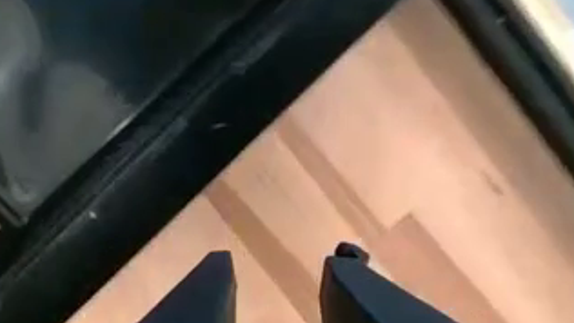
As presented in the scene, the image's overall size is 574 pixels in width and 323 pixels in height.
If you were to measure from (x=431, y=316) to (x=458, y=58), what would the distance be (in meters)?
0.226

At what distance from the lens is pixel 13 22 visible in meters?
0.251

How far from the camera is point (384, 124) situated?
0.282 m

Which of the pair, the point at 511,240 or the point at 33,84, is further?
the point at 511,240

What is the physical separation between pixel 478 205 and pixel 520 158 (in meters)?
0.030

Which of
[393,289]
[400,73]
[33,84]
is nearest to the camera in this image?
[393,289]

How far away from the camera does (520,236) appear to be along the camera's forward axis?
0.295 m

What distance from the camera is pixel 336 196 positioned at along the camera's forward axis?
10.99 inches

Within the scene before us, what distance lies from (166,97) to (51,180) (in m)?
0.064

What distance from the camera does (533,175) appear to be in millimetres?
294

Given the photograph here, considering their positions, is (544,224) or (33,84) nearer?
(33,84)

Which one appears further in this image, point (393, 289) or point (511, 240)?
point (511, 240)

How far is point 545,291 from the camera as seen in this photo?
0.298 m

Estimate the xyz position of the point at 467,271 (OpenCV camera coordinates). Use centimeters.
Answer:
(8.6, 5.3, 29.1)

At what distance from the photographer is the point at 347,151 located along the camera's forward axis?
279mm

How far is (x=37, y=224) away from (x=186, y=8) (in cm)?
11.6

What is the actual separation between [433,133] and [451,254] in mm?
59

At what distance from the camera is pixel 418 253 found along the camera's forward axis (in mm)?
287

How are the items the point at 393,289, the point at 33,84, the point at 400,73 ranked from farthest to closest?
the point at 400,73 → the point at 33,84 → the point at 393,289

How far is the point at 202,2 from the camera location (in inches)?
10.36

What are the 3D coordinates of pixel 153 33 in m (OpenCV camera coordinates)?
(-0.060, -0.057, 0.260)

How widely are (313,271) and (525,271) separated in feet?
0.343

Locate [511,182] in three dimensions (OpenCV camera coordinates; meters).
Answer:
(0.106, 0.010, 0.293)
